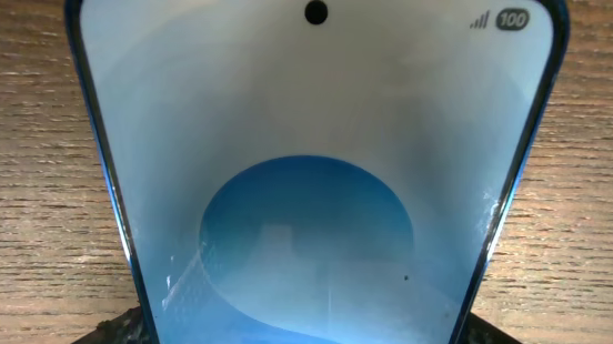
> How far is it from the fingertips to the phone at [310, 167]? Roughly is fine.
5 cm.
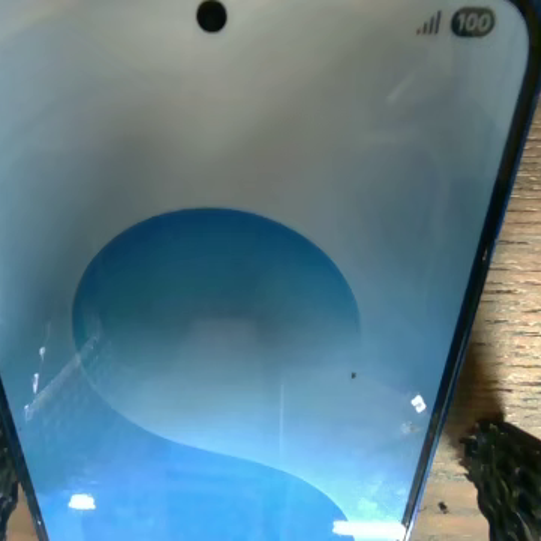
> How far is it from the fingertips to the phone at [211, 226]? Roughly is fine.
5 cm.
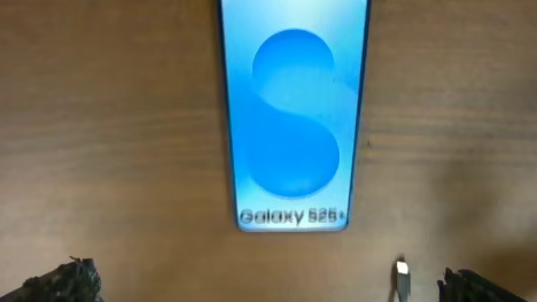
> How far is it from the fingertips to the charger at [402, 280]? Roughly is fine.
22 cm.
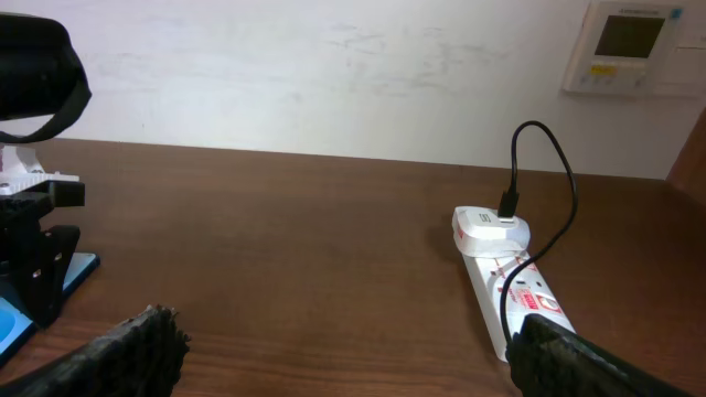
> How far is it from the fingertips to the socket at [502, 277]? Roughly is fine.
28 cm.
